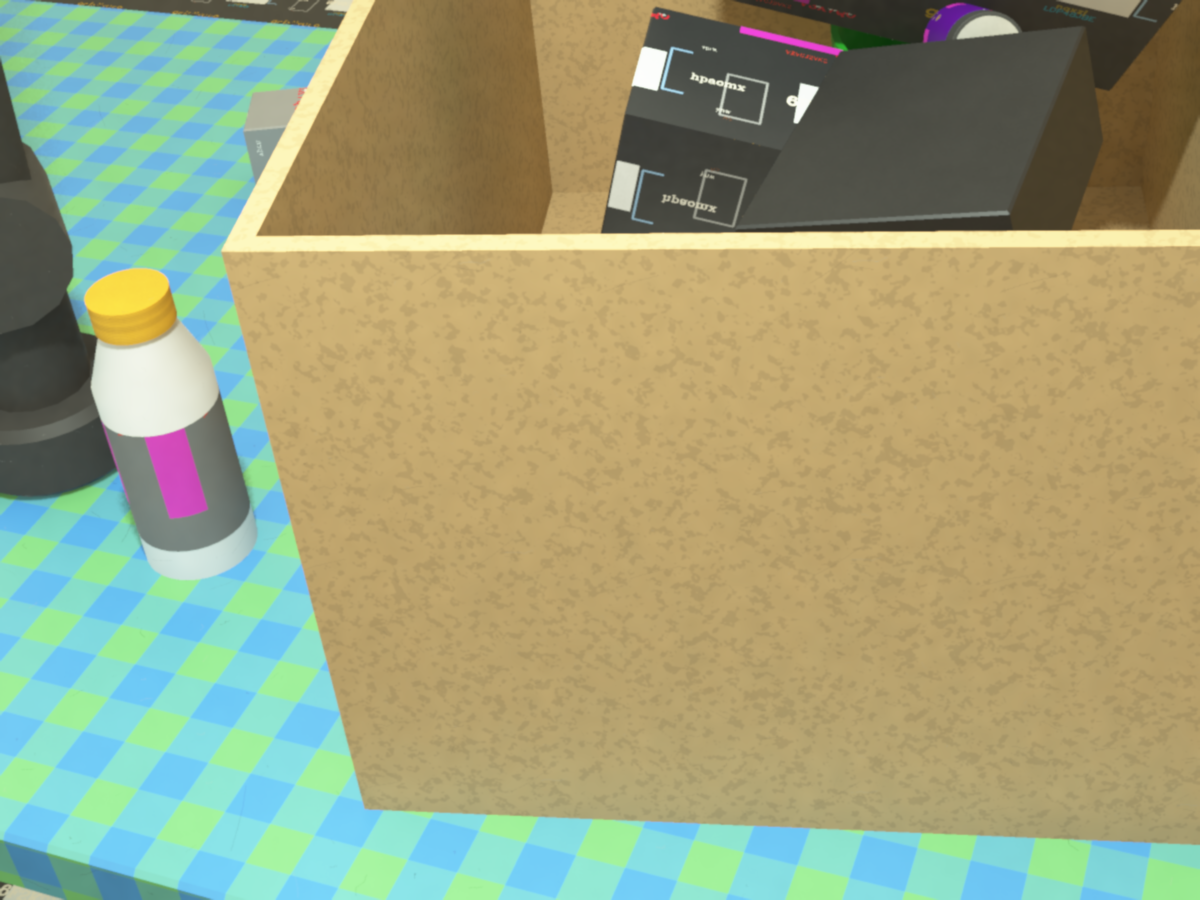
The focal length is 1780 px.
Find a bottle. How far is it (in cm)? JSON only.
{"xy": [167, 429], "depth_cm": 64.6}
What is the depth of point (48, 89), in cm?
103.9
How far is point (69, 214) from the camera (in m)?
0.922
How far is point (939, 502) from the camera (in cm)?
47.9
